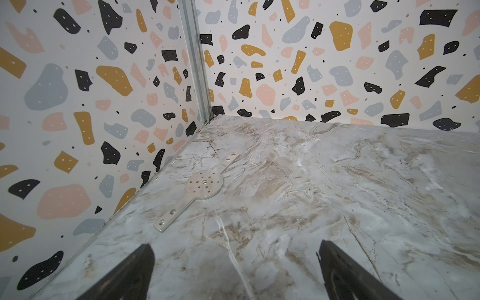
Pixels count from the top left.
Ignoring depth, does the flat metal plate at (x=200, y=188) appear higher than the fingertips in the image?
Yes
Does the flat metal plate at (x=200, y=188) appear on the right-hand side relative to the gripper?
No
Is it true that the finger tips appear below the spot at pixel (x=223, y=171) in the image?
Yes
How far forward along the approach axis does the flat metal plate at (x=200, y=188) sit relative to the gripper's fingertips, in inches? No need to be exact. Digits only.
7
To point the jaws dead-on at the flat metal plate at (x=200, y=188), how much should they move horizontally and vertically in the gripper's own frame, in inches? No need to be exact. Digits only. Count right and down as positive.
(-2, 3)
